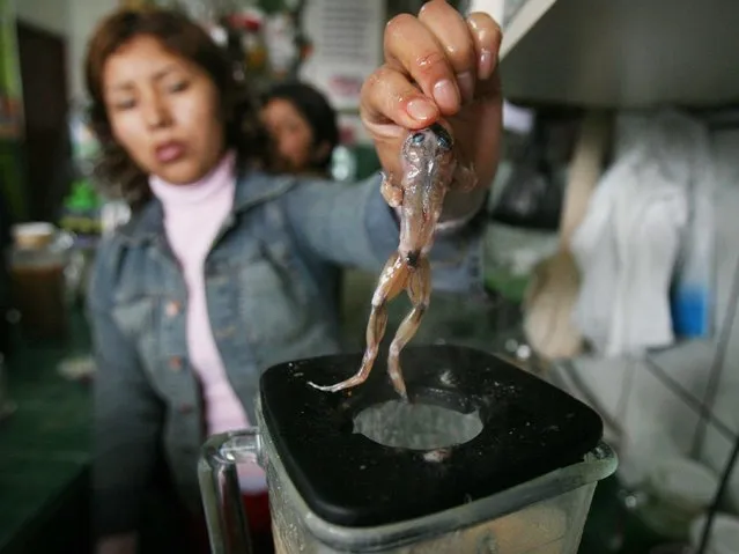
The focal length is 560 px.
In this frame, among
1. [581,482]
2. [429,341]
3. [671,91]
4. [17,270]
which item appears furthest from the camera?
[17,270]

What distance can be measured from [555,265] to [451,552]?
2.10ft

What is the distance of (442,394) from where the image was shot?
0.94ft

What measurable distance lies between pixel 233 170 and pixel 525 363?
42 cm

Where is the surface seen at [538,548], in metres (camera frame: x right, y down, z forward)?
(0.07, 0.12, 0.24)

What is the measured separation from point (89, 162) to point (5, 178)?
0.22m

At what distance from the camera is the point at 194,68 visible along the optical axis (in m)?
0.63

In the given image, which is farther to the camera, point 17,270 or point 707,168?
point 17,270

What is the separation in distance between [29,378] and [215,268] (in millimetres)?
533

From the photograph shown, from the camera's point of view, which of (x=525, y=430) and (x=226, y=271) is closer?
(x=525, y=430)

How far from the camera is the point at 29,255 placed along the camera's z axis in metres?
1.11

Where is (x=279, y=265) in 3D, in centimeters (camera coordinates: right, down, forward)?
(-10, -1, 65)

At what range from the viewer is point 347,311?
615 millimetres

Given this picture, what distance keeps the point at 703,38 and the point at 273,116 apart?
0.87 meters

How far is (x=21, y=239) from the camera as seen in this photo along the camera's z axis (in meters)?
1.12

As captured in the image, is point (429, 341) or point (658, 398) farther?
point (658, 398)

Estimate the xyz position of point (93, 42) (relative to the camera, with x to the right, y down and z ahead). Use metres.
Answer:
(-0.32, -0.27, 0.64)

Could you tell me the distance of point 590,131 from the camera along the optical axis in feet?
2.50

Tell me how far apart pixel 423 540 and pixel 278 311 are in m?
0.44

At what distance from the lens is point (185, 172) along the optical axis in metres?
0.64

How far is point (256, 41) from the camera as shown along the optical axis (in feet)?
4.69

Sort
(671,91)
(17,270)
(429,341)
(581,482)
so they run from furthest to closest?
1. (17,270)
2. (671,91)
3. (429,341)
4. (581,482)

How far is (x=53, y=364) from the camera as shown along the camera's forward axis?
1005 mm
